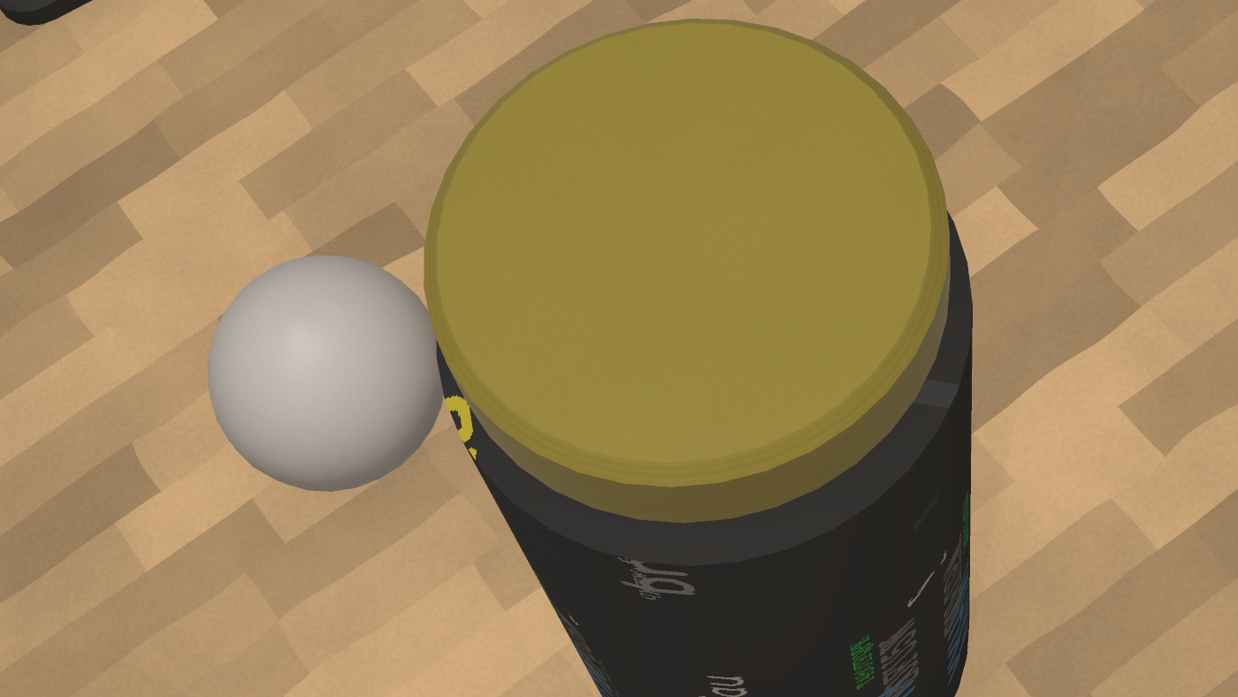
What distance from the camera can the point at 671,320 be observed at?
0.233 meters

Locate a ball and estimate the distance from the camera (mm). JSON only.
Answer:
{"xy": [325, 372], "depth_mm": 360}

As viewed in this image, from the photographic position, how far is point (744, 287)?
0.766 ft

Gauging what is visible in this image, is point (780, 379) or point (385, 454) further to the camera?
point (385, 454)

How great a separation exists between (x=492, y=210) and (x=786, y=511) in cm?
4.8

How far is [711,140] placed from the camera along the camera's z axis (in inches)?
9.54

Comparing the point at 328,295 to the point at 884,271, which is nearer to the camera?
the point at 884,271

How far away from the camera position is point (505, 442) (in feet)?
0.779

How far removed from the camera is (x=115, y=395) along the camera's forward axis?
411mm

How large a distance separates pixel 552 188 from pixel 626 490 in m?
0.037

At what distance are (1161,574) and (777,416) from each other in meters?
0.162

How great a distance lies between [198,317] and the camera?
16.36 inches

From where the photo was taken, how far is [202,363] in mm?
411

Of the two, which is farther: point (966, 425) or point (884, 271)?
point (966, 425)

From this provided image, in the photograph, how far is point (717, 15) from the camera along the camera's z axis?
0.428 metres

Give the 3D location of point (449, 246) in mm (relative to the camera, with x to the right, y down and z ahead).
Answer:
(-19, -12, 241)

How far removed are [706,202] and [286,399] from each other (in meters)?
0.142

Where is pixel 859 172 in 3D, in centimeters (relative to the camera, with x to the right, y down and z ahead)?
(2.7, -2.0, 23.8)
